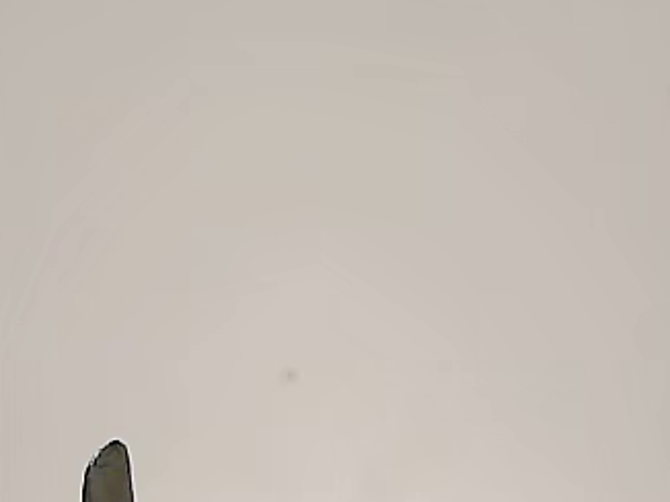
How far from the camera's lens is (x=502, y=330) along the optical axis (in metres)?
0.315

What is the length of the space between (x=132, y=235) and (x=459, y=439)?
91 millimetres

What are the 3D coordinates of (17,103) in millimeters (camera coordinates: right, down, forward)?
(-81, -38, 354)

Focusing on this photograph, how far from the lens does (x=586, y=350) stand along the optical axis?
31.2cm

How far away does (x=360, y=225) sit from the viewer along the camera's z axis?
13.01 inches

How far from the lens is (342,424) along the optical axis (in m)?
0.305

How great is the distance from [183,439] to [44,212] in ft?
0.229

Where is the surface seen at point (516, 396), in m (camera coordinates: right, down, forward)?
(0.040, 0.031, 0.307)

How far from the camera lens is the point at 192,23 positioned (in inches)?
14.32

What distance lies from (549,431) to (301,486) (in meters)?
0.055

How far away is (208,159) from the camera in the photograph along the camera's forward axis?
0.342 m

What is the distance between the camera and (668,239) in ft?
1.066

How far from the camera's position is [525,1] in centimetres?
36.3

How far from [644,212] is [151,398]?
0.122m

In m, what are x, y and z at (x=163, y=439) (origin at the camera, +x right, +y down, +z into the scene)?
(-0.037, 0.041, 0.306)

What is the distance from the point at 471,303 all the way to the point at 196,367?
63 millimetres

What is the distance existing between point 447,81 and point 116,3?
9.1cm

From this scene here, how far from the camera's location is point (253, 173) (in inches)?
13.35
